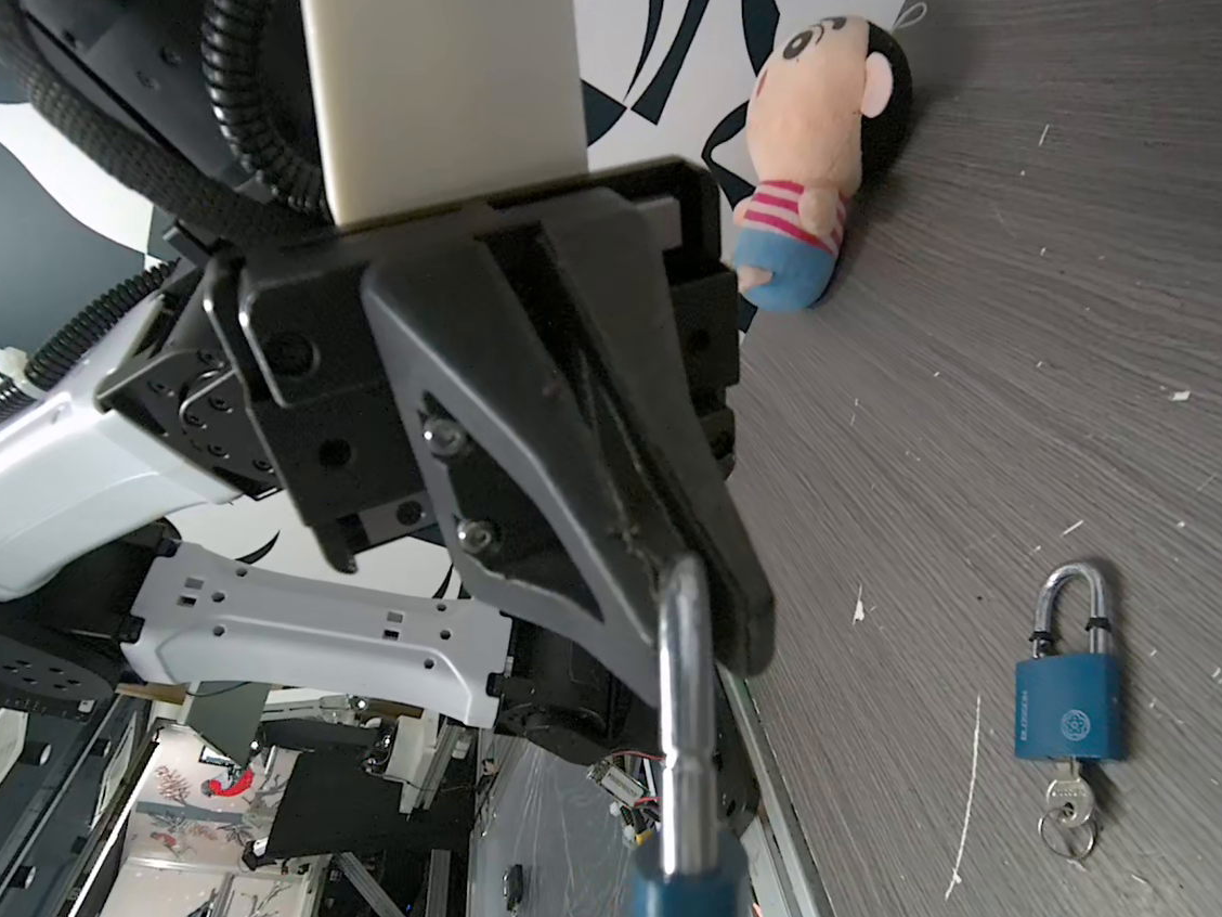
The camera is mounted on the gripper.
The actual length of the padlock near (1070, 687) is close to 7 cm.
